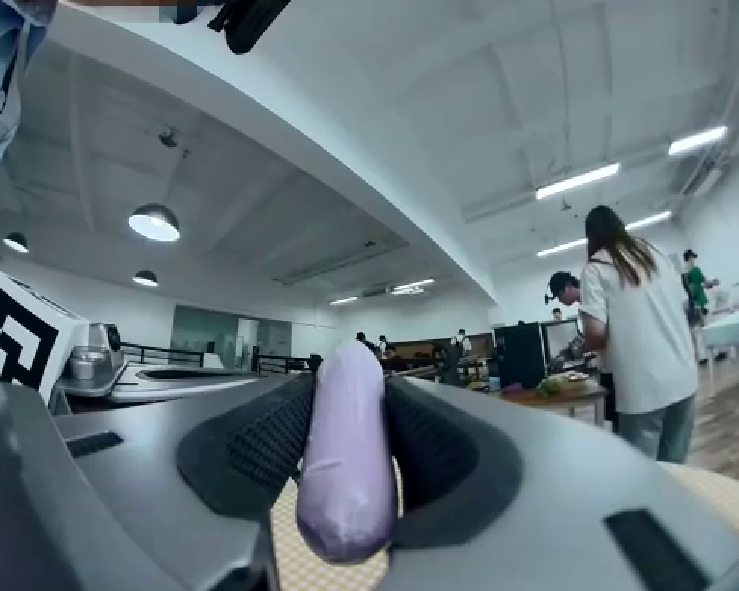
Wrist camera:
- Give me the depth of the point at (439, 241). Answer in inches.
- 92 inches.
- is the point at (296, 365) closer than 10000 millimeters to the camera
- Yes.
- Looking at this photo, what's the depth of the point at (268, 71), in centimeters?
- 82 centimeters.
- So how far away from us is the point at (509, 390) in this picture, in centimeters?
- 147 centimeters.
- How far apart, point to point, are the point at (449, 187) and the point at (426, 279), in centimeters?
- 299 centimeters.
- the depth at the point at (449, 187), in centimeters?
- 334 centimeters.
